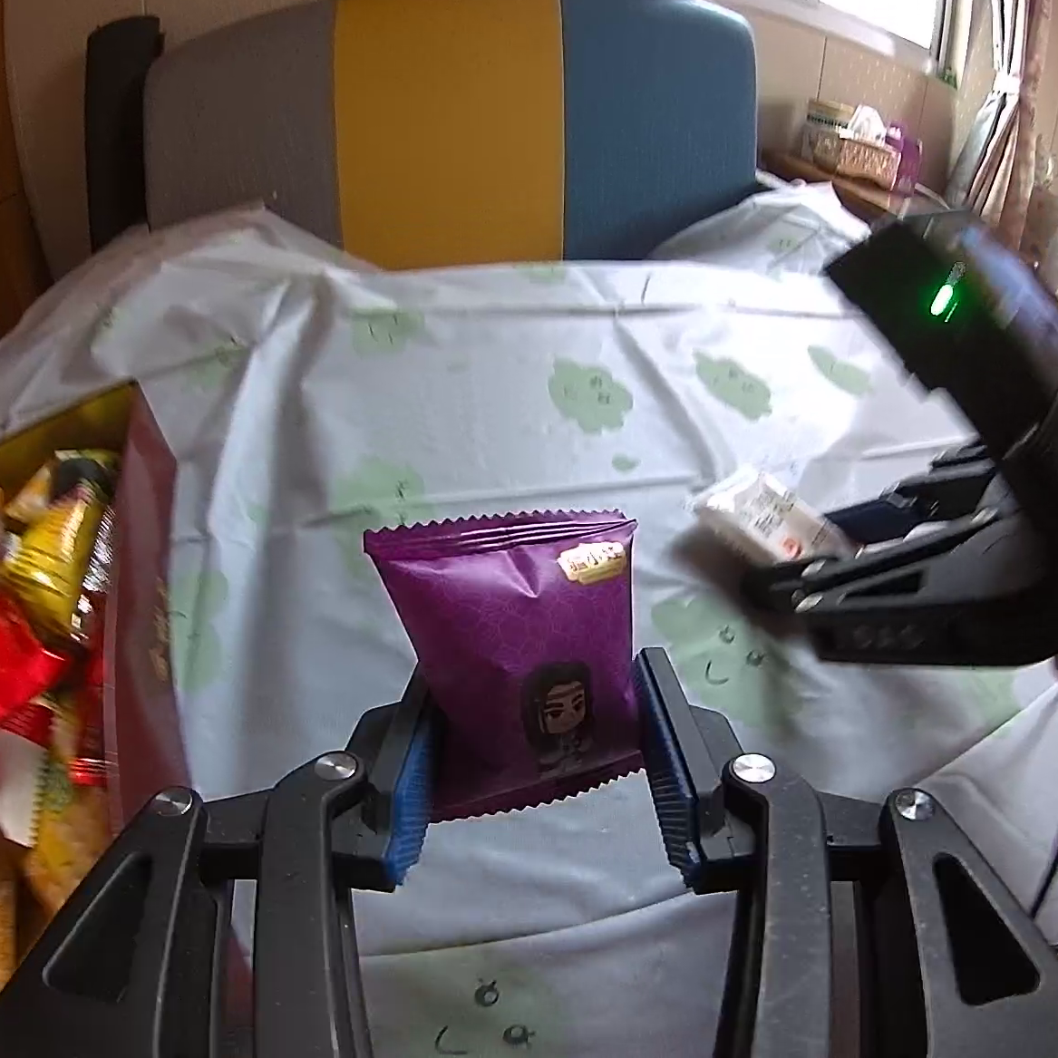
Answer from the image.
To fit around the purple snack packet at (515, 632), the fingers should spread 4.0 centimetres.
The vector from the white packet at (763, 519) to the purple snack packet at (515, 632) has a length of 15.7 centimetres.
